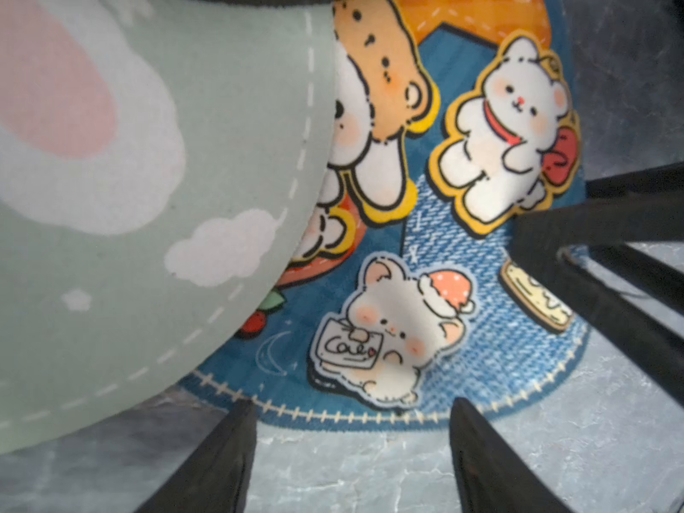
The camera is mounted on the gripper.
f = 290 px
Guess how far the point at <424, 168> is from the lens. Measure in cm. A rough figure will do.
9 centimeters
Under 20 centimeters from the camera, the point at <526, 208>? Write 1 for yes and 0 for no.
1
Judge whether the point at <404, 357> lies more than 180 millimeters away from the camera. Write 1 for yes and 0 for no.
0
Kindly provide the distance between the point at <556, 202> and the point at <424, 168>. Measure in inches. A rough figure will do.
2 inches
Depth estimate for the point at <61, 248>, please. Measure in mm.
66 millimeters
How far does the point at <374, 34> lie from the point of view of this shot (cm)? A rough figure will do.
8 centimeters
